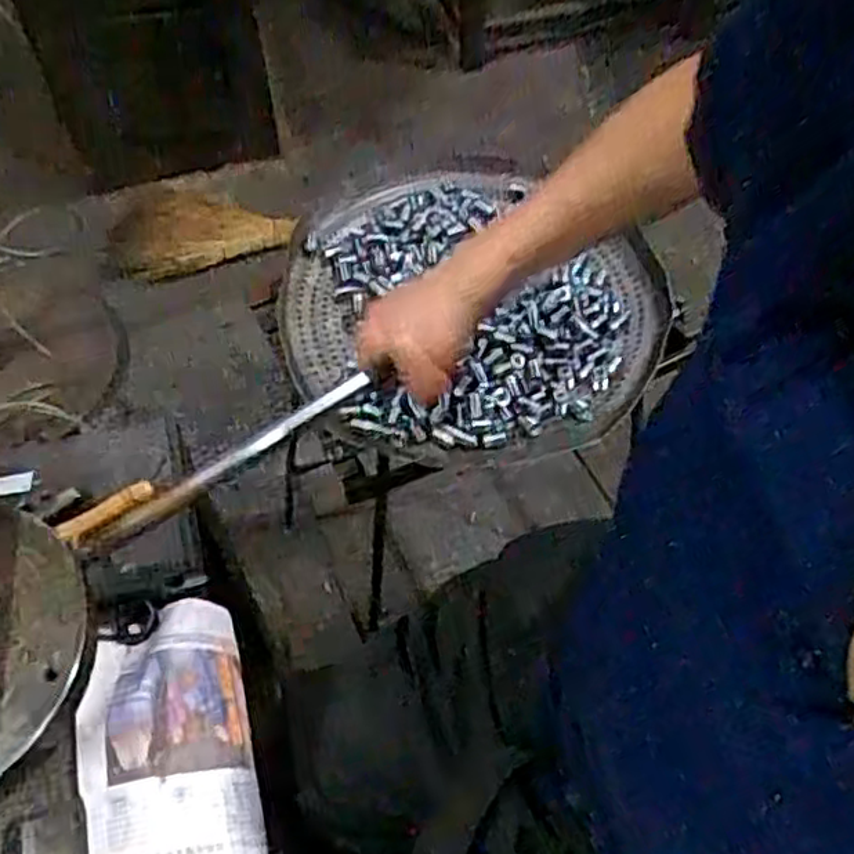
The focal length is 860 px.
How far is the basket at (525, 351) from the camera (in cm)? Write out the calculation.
Opposite edges: (278, 319), (673, 319)
Physical size ≈ 38.5 cm
Size in pixels = 673 − 278 = 395 px
Distance = focal length × physical size ÷ size in pixels = 860 × 38.5 ÷ 395 = 83.8 cm
